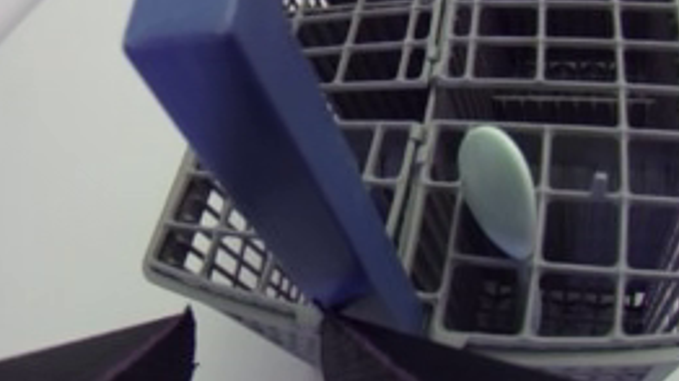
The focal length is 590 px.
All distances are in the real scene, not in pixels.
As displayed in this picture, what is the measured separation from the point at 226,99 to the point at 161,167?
298mm

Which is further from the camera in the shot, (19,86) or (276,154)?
(19,86)

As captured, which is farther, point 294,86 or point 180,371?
point 180,371

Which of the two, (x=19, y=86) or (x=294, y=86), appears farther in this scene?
(x=19, y=86)

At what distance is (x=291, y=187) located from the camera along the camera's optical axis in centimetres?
8.0

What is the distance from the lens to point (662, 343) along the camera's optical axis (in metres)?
0.11

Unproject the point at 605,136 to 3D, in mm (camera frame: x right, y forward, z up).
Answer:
(65, 133, 13)

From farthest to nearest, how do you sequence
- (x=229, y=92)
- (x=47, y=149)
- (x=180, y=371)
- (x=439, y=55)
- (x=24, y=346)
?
(x=47, y=149) → (x=24, y=346) → (x=439, y=55) → (x=180, y=371) → (x=229, y=92)

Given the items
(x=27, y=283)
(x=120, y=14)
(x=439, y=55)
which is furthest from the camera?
(x=120, y=14)

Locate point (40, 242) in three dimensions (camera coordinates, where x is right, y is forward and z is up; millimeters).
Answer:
(-201, 360, -37)

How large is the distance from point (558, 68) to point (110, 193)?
292 millimetres

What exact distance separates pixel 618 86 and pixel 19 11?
2.001 feet

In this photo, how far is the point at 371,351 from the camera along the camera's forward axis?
0.08 metres

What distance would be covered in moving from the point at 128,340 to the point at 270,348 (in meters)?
0.19

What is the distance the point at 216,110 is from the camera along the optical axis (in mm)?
70

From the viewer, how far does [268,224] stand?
0.09 m

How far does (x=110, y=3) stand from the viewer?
479 millimetres

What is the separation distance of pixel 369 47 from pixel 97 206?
0.25 metres

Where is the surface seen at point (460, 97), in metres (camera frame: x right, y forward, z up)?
(0.033, 0.157, 0.025)

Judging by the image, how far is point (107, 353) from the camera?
72mm

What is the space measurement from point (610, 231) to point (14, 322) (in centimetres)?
34.8

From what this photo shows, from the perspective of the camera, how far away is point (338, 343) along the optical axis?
9.8 cm

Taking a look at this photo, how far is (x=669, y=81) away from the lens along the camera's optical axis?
0.14m
